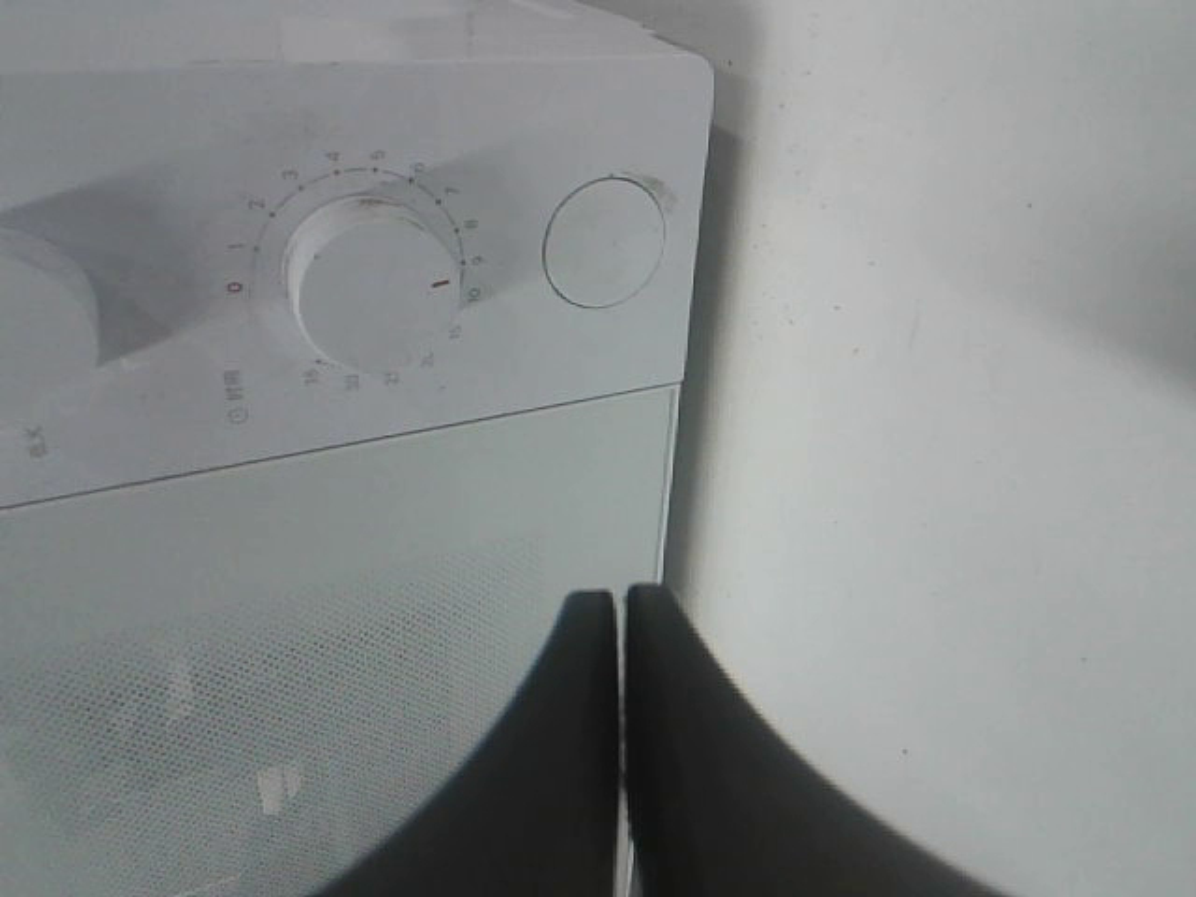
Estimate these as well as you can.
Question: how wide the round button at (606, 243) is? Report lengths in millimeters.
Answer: ~34 millimeters

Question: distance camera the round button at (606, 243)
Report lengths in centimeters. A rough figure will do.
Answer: ~24 centimeters

